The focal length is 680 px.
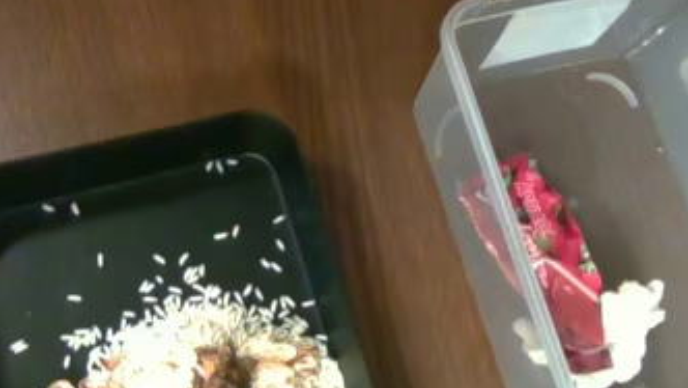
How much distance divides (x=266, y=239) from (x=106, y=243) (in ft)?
0.257

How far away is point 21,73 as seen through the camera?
0.375 meters

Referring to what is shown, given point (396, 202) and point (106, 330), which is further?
point (396, 202)

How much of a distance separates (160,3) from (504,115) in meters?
0.212

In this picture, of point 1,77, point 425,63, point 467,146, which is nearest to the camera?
point 467,146

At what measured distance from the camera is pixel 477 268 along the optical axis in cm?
37.5

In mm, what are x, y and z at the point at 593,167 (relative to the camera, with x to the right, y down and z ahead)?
(160, -17, 416)

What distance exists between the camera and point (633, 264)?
0.402 meters

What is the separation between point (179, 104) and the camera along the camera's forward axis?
383 mm

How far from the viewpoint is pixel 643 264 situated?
403 mm

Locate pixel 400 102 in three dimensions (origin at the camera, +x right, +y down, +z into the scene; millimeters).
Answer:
(35, -55, 406)

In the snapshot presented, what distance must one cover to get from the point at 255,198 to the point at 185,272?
2.09 inches

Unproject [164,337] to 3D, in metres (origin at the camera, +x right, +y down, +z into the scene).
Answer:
(-0.087, 0.071, 0.344)

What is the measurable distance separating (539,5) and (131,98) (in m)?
0.222

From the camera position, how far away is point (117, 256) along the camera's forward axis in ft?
1.158

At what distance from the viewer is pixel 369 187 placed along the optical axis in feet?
1.274

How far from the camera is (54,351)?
13.29 inches

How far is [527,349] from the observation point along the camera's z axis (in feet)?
1.093

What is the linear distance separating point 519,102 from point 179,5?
0.690 ft

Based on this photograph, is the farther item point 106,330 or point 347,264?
point 347,264

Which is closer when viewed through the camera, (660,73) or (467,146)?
(467,146)

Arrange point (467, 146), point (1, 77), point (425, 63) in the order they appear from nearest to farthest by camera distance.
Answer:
point (467, 146), point (1, 77), point (425, 63)

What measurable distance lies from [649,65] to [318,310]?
0.269 metres
